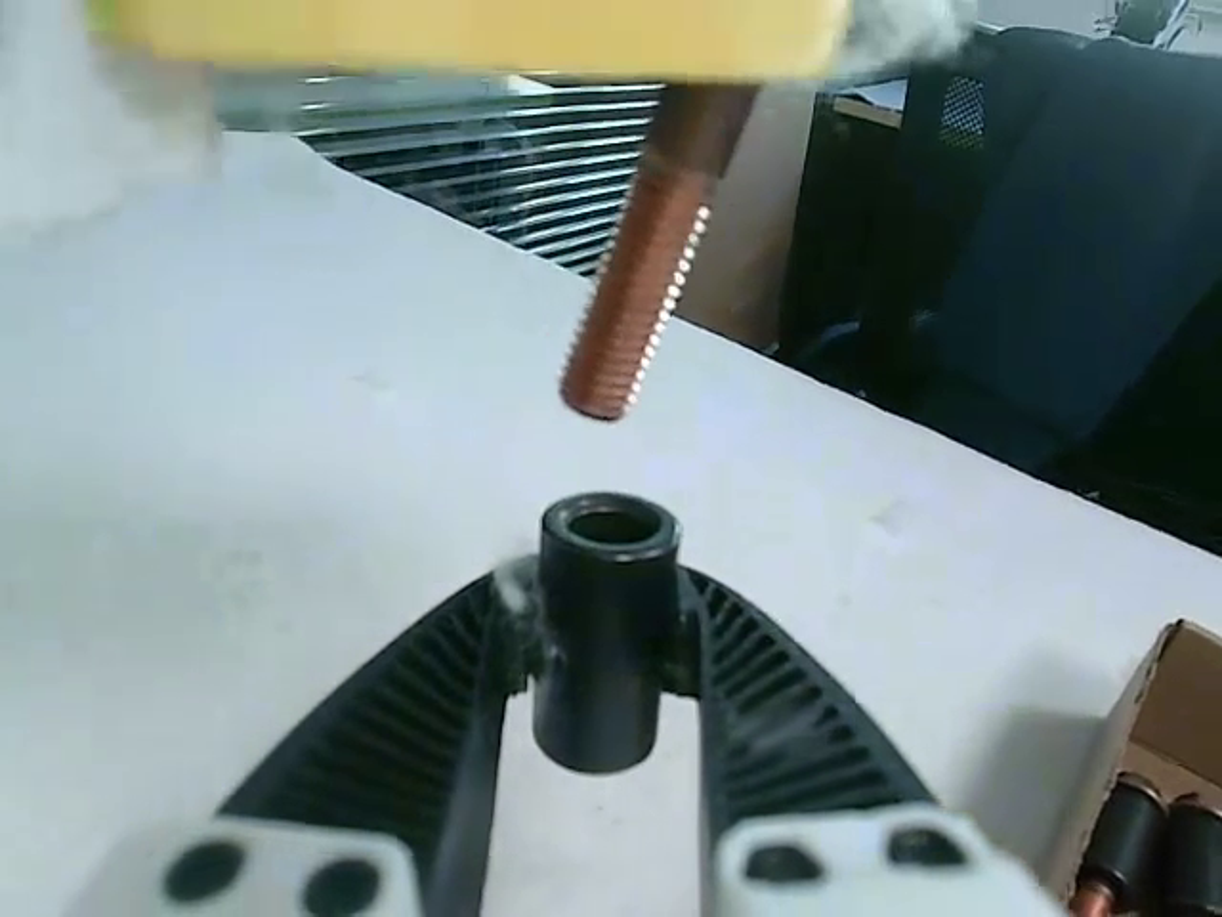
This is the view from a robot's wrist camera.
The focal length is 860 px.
Operator: need width of the black sleeve at column 610, row 671
Robot: 1.9 cm.
Operator: Estimate the actual length of the black sleeve at column 610, row 671.
Robot: 4.1 cm.
Operator: The black sleeve at column 610, row 671 — depth?
Robot: 12.0 cm.
